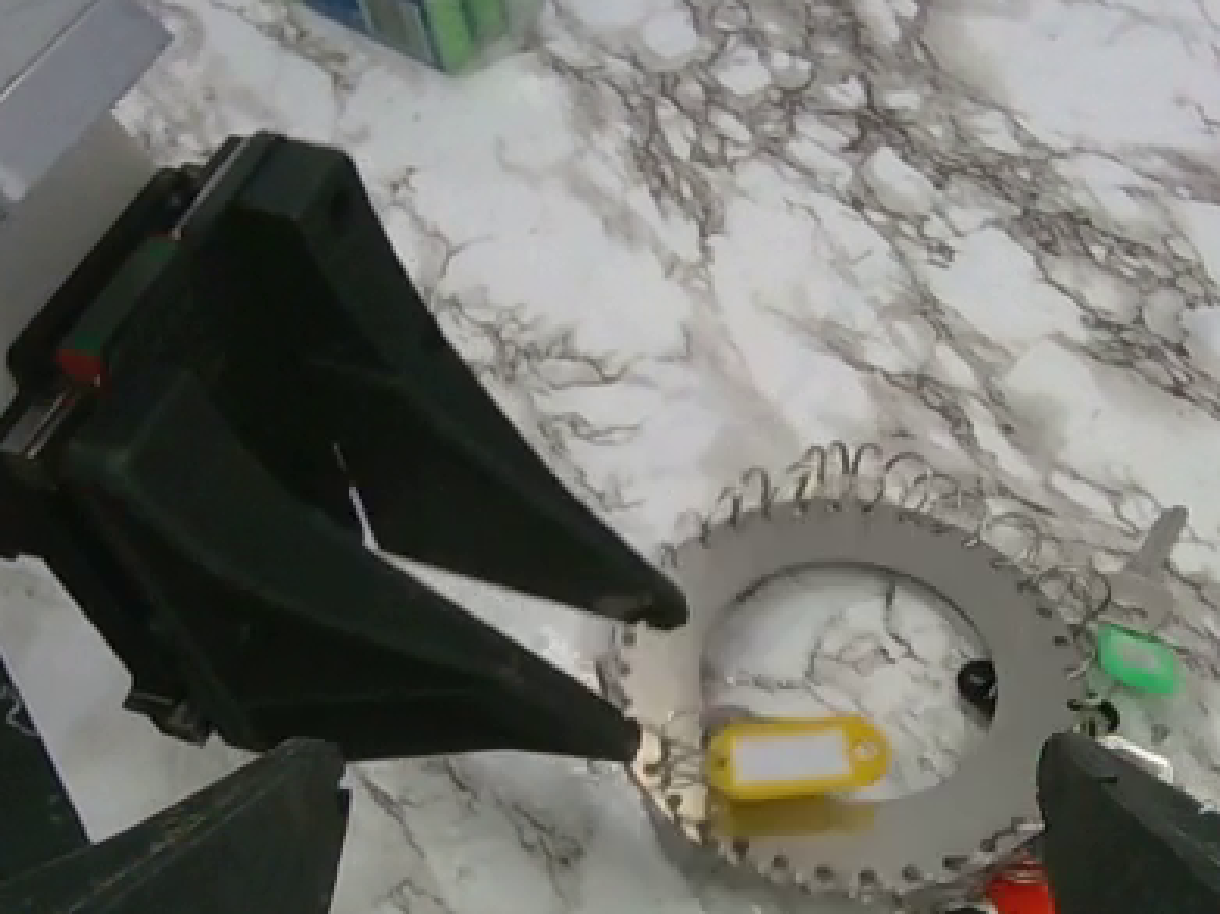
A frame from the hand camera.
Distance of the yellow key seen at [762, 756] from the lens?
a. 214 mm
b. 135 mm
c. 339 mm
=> c
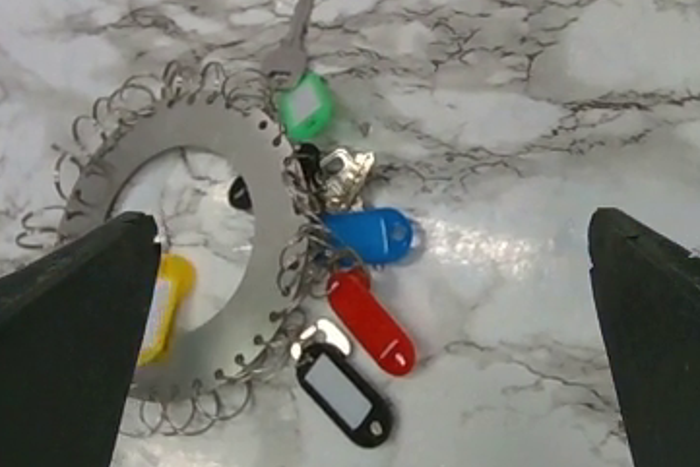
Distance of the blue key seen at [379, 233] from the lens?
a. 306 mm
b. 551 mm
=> a
